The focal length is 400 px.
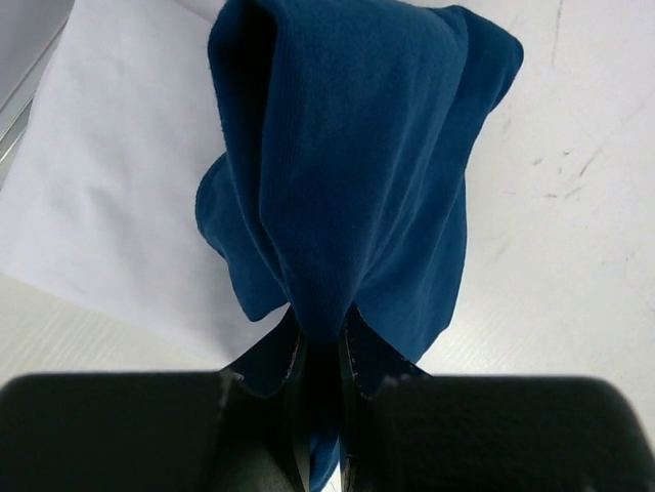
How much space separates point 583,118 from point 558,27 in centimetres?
6.2

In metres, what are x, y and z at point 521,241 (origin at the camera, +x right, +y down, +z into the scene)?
(0.141, -0.008, 0.294)

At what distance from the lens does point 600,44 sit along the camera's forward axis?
263 mm

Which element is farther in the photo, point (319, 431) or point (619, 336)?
point (619, 336)

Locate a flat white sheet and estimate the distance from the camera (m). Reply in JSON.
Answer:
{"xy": [113, 204], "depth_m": 0.248}

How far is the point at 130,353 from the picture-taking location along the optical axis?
281 millimetres

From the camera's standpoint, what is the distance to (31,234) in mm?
249

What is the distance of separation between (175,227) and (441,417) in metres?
0.251

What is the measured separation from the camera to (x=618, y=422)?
31mm

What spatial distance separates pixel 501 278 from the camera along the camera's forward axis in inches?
11.82

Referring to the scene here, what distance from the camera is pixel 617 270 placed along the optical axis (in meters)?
0.311

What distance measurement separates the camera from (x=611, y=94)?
0.273m

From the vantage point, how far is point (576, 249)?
30.1 centimetres

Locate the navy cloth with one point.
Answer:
(348, 174)

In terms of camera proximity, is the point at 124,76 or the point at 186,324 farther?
the point at 186,324

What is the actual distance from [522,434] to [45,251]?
0.977 feet

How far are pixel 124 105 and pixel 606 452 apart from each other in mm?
267

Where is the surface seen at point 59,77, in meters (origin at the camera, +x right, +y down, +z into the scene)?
(-0.153, -0.099, 0.225)

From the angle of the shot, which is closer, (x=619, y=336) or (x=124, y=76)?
(x=124, y=76)
